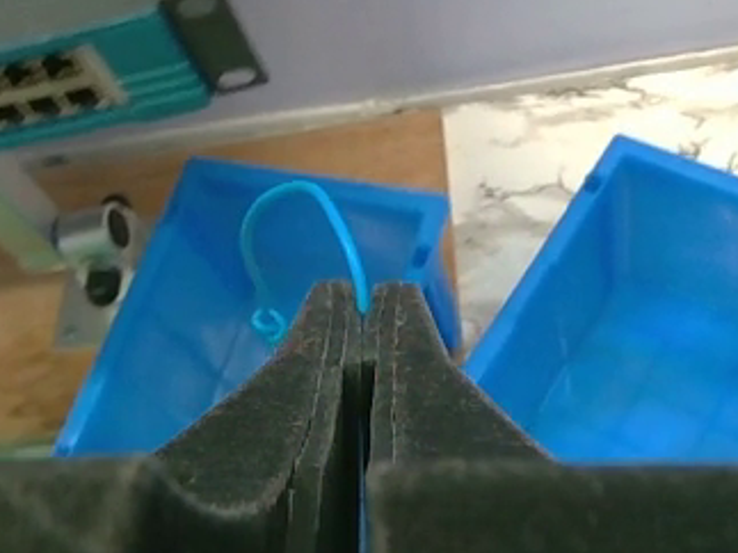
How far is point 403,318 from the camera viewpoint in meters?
0.123

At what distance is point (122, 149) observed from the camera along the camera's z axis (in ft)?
2.306

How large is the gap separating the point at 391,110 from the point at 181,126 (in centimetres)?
16.8

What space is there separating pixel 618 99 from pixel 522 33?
0.084 metres

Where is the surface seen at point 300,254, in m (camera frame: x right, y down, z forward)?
(-0.040, -0.013, 0.529)

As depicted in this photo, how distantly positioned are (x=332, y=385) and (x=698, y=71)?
0.602 meters

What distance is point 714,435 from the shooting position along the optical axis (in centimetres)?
48.6

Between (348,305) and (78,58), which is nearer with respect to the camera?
(348,305)

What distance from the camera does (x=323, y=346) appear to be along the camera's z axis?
0.368ft

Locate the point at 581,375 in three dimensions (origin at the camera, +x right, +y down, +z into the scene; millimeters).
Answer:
(123, 57, 521)

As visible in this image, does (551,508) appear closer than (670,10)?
Yes

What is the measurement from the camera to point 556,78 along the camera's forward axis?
65.3 cm

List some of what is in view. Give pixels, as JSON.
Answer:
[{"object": "light blue wire", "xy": [343, 238]}]

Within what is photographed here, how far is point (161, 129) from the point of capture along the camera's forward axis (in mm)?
708

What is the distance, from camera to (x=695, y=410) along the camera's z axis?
49.6 centimetres

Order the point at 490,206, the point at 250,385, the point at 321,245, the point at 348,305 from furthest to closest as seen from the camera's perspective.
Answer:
the point at 490,206
the point at 321,245
the point at 348,305
the point at 250,385

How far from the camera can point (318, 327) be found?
120 mm

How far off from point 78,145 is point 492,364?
44.1 cm
